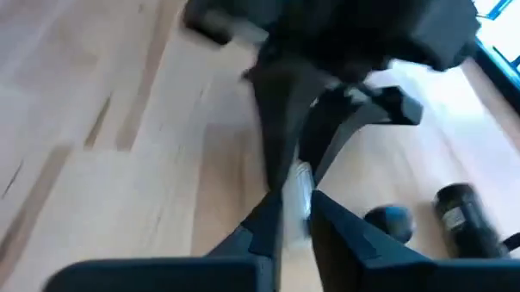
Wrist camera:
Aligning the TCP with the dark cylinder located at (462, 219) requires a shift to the right.
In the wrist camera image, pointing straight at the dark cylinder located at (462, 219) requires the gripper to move down.
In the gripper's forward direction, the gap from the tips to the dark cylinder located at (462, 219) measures 7.2 cm.
